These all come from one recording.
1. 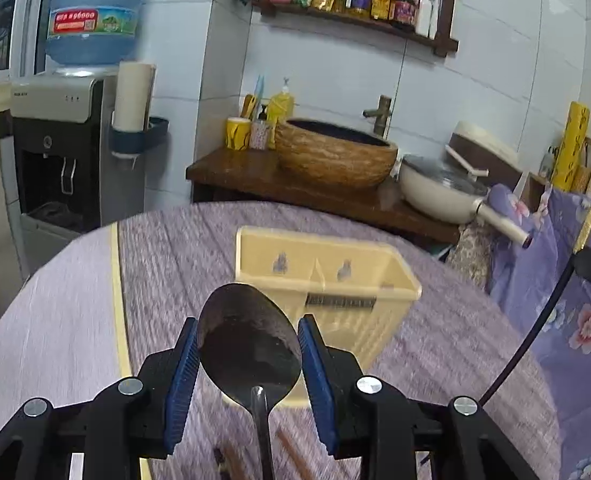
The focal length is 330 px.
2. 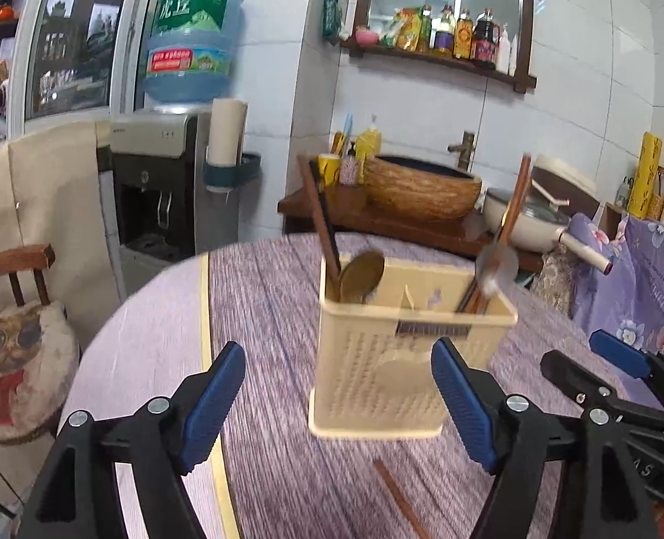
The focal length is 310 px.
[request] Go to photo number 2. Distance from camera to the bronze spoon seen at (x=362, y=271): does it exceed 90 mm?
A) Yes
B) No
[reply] A
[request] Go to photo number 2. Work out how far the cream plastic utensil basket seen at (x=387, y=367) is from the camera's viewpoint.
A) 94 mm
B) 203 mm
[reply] B
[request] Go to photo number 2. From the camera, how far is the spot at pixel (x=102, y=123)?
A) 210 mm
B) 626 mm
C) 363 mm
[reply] B
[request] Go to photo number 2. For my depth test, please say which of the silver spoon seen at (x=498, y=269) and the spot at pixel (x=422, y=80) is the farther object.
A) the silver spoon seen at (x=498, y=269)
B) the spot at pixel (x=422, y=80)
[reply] B
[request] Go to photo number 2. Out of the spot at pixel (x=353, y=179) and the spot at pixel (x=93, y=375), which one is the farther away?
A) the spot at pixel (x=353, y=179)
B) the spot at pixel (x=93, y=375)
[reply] A
